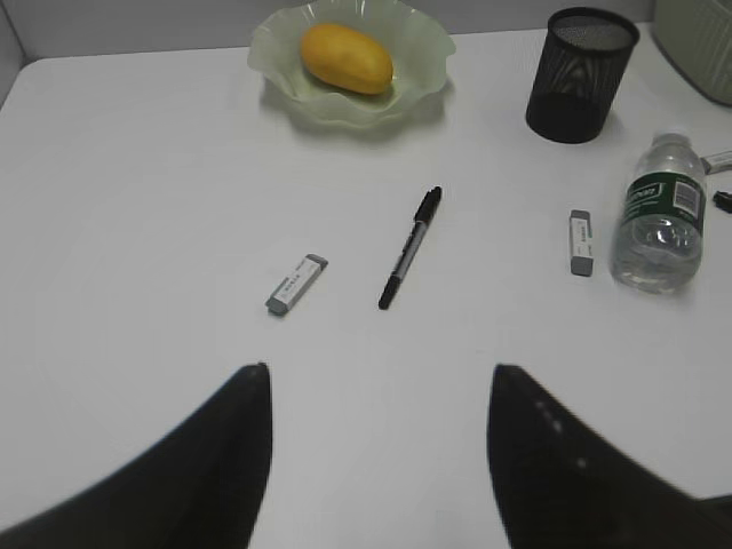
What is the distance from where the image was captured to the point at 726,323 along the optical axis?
419 millimetres

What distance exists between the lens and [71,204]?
494mm

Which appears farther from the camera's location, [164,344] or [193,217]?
[193,217]

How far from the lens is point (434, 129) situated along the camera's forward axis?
1.879 ft

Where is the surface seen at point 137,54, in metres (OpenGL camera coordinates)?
(-0.266, 0.232, -0.660)

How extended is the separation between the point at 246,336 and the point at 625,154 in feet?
1.303

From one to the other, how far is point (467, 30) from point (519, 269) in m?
0.381

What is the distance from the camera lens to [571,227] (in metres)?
0.474

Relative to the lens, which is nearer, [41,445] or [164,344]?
[41,445]

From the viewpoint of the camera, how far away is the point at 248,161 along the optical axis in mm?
535

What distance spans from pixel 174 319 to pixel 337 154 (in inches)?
8.84

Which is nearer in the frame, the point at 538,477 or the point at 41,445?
the point at 538,477

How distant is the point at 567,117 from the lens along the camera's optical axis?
540 millimetres

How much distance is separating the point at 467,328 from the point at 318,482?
5.92 inches

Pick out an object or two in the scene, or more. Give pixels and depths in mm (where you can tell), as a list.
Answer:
- small grey-and-white block eraser [297,285]: 426 mm
- slim black marker pen [410,246]: 456 mm
- black wire-mesh cylindrical pen holder [580,73]
- smooth yellow-orange oval mango [345,56]: 574 mm
- pale green translucent plate [429,52]: 604 mm

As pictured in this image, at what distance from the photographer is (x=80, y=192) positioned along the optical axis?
50.4 cm

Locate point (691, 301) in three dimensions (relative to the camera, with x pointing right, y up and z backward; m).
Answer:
(0.247, -0.036, -0.432)

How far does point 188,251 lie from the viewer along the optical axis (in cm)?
45.9
